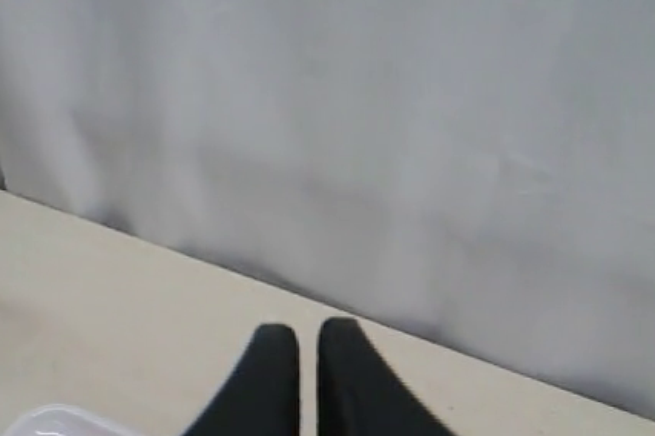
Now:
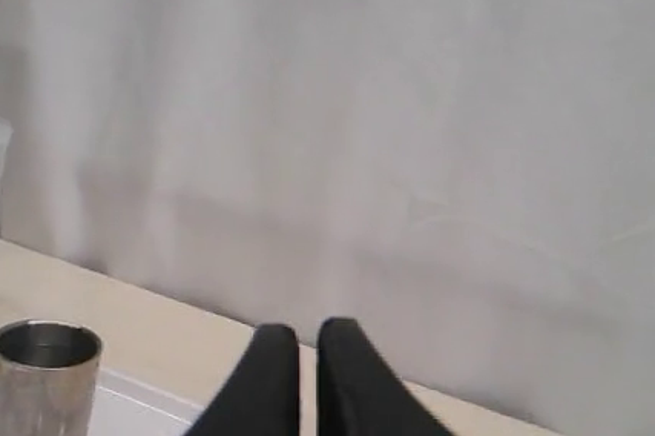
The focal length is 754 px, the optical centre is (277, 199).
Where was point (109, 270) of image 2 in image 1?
[134, 228]
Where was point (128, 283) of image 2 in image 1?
[158, 240]
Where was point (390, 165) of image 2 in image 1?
[474, 122]
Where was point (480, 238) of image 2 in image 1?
[600, 212]
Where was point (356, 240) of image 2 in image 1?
[430, 207]
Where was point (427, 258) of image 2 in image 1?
[525, 231]
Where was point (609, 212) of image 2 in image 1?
out of view
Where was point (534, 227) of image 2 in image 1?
out of view
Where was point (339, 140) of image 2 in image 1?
[402, 90]
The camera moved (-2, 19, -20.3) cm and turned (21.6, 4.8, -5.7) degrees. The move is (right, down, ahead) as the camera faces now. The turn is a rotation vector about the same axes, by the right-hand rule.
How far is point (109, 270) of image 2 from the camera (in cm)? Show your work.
Same point in image 1: (134, 228)
Lens distortion: small
Corrected for the turn = (134, 228) rotated by (-21.6, -4.8, 5.7) degrees = (33, 515)
Parallax in y = 515 − 270 = 245 px
Pixels from centre = 515 − 199 = 316 px
Depth = (focal length × move down − pixels from centre × move ahead) ÷ parallax = (754 × 19 − 316 × (-20.3)) ÷ 245 = (14326 − (-6414.8)) ÷ 245 = 20740.8 ÷ 245 = 84.7 cm
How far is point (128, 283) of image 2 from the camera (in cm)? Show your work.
Same point in image 1: (158, 240)
Lens distortion: small
Corrected for the turn = (158, 240) rotated by (-21.6, -4.8, 5.7) degrees = (57, 532)
Parallax in y = 532 − 283 = 249 px
Pixels from centre = 532 − 199 = 333 px
Depth = (focal length × move down − pixels from centre × move ahead) ÷ parallax = (754 × 19 − 333 × (-20.3)) ÷ 249 = (14326 − (-6759.9)) ÷ 249 = 21085.9 ÷ 249 = 84.7 cm
